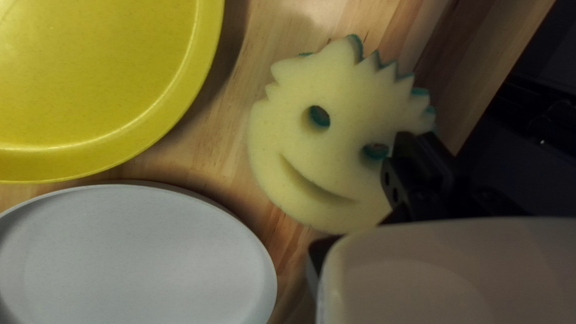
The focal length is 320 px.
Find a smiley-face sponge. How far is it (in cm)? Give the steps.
Pixel: (339, 106)
Opposite edges: (291, 216), (375, 51)
Apparent size = √((375 - 291)² + (216 - 51)²) = 185 px
True size ≈ 9.1 cm
Depth = focal length · true size / apparent size = 320 · 9.1 / 185 = 15.7 cm
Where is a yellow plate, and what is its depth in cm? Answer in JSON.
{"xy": [106, 58], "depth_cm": 19.9}
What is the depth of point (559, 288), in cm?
6.2
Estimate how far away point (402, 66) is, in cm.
24.0
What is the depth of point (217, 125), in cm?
23.7
